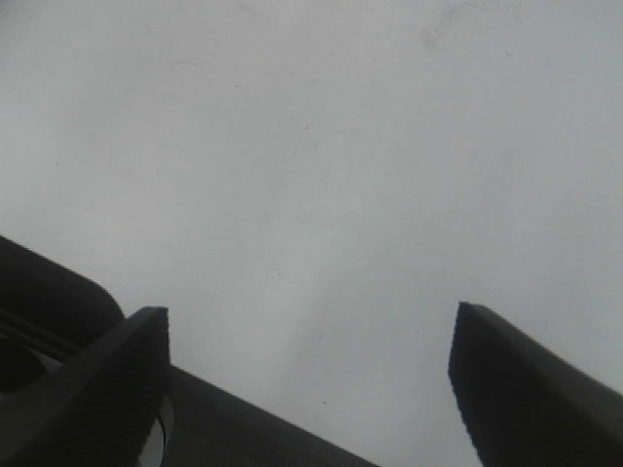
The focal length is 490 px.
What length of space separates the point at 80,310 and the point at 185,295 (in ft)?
0.219

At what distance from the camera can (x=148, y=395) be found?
105mm

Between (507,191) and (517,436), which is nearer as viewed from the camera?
(517,436)

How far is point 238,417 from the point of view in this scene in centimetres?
32.6

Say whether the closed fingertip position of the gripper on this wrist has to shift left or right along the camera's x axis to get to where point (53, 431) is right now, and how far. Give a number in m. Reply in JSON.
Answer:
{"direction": "left", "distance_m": 0.036}

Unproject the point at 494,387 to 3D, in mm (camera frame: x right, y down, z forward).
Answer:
(37, 35, 99)

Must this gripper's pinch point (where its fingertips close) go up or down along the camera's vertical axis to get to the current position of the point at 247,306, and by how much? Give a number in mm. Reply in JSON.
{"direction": "down", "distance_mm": 33}

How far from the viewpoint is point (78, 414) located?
0.075m

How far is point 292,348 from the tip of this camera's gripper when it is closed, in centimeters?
22.9

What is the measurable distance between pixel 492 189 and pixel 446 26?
5.39 inches

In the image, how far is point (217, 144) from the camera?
35.5 cm

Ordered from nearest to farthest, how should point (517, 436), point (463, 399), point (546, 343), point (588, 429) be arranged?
point (588, 429) → point (517, 436) → point (463, 399) → point (546, 343)

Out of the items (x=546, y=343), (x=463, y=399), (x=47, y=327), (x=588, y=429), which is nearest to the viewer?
(x=588, y=429)

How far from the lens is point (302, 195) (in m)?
0.358

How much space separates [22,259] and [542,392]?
1.091 ft

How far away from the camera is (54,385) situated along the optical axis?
0.264 ft

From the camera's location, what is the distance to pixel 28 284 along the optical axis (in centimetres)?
32.0

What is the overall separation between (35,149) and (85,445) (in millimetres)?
312

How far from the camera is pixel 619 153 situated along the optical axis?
0.402 m

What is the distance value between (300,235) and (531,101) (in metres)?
0.220

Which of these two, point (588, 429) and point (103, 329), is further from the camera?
point (103, 329)

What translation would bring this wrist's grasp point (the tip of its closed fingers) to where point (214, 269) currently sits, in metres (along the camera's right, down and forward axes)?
(-0.069, 0.007, 0.221)

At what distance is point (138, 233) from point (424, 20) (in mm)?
276

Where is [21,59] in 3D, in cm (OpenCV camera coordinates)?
(-20.3, -10.9, 34.3)

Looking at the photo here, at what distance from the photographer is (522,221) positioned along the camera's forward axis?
380mm

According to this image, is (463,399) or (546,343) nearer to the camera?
(463,399)

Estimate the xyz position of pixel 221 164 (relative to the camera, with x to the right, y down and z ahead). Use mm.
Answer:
(-66, -36, 353)
